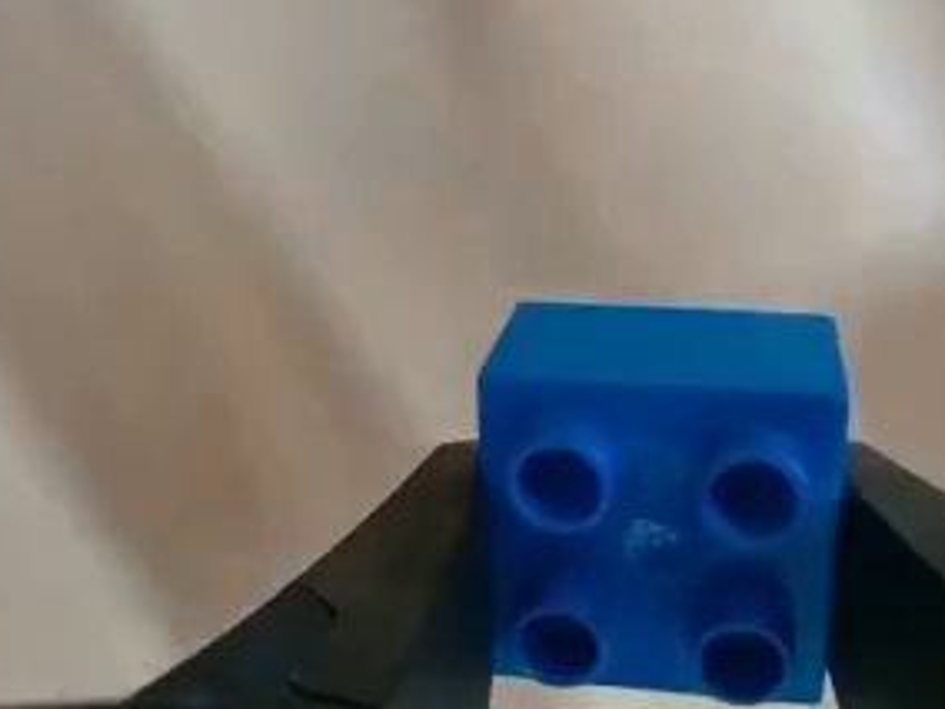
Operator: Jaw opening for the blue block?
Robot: 1.2 inches
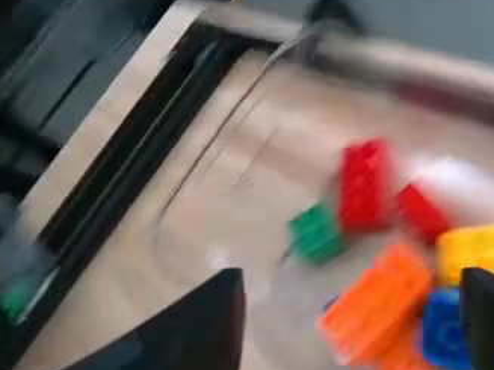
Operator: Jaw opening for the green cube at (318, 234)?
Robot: 1.3 inches
